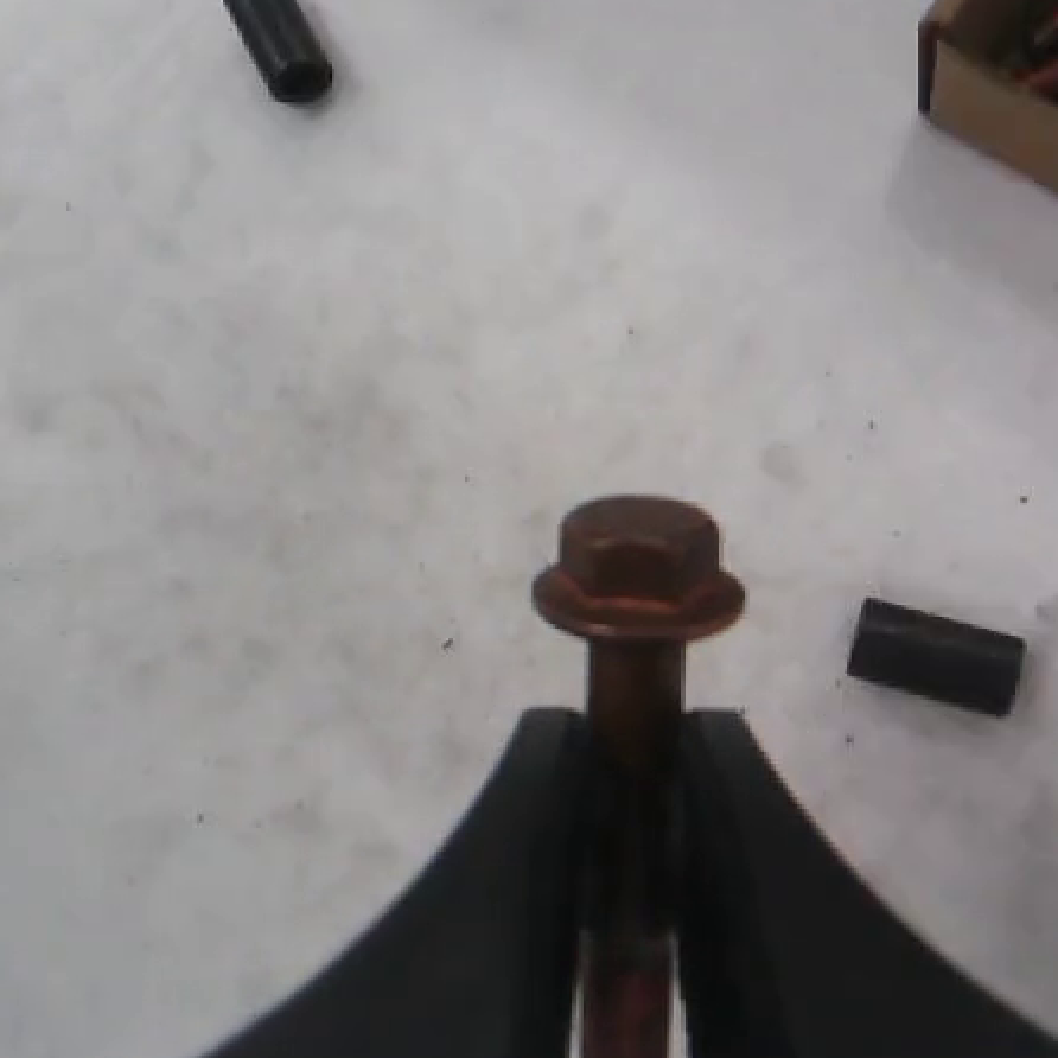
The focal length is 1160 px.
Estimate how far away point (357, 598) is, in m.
0.28
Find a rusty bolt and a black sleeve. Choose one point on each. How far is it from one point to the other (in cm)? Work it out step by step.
Rusty bolt: pixel (636, 580), depth ≈ 10.7 cm
Black sleeve: pixel (938, 658), depth ≈ 24.1 cm
Gap across the image ≈ 6.8 cm
Depth gap = 24.1 − 10.7 = 13.4 cm
Total distance = √(gap across the image² + depth gap²) = √(6.8² + 13.4²) = 15.0 cm
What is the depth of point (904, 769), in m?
0.25
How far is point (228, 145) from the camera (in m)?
0.31
